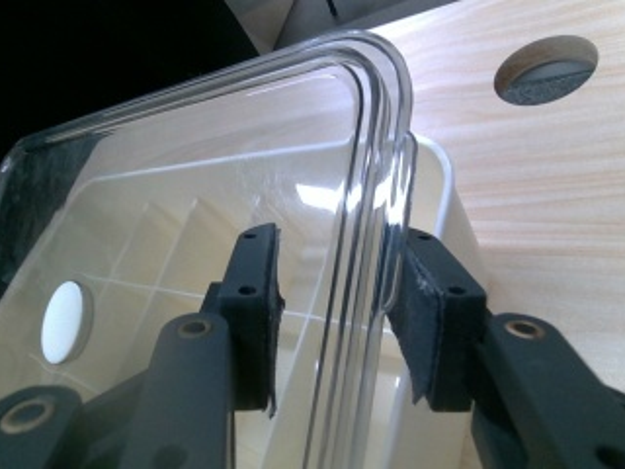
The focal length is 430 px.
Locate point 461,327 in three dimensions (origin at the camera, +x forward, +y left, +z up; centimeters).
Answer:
(7.5, -2.6, -1.6)

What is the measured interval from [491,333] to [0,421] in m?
0.072

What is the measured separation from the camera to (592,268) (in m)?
0.175

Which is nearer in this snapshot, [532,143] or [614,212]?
[614,212]

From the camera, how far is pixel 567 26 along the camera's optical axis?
0.240 meters

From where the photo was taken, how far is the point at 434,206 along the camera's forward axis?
0.130 m

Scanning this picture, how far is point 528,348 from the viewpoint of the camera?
0.067 meters

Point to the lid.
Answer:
(206, 225)

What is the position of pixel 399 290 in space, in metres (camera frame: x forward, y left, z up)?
(0.092, -0.019, -0.012)

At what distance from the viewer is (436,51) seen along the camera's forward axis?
290mm

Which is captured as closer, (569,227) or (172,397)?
(172,397)

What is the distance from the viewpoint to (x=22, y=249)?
27.7cm

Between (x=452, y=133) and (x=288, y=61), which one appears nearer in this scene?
(x=288, y=61)

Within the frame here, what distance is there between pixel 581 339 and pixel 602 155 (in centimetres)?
8.6

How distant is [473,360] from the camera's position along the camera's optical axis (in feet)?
0.241

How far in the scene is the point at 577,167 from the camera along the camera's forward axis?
19.9cm

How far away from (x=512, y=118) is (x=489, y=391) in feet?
0.655

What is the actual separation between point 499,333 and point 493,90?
0.214 m

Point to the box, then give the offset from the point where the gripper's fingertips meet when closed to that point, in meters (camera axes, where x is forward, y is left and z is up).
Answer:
(444, 196), offset (0.012, -0.034, 0.017)
